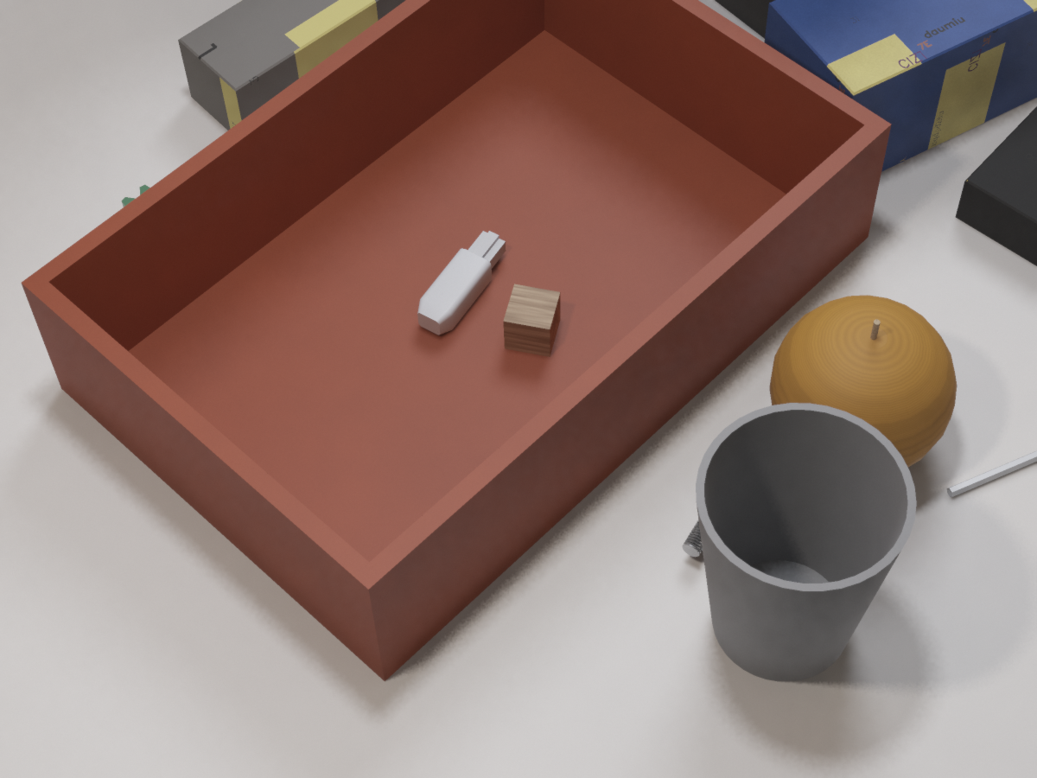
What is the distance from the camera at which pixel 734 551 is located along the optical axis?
0.76 meters

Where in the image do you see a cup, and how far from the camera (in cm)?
[798, 527], 75.7 cm

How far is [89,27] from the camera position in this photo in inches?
37.52

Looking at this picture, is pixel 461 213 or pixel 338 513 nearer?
pixel 338 513

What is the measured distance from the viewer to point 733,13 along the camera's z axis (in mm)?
947

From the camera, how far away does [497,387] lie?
825 millimetres

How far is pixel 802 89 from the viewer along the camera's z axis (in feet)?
2.70

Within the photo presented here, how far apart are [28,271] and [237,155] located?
0.404 ft

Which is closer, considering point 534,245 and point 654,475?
point 654,475

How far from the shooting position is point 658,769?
730 mm

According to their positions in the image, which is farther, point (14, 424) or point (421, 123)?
point (421, 123)

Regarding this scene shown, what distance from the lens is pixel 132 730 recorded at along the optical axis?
2.438 ft

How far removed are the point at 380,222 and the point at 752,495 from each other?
23.5cm

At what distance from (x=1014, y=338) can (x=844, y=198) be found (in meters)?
0.10

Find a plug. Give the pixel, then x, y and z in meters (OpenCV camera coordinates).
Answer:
[460,283], at (-0.025, -0.045, 0.838)

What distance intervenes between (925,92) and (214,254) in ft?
1.05

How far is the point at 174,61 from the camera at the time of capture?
93.9 centimetres

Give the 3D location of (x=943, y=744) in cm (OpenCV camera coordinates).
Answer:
(16.0, 13.4, 73.3)

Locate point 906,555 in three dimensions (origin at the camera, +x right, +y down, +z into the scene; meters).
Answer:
(0.155, 0.067, 0.779)
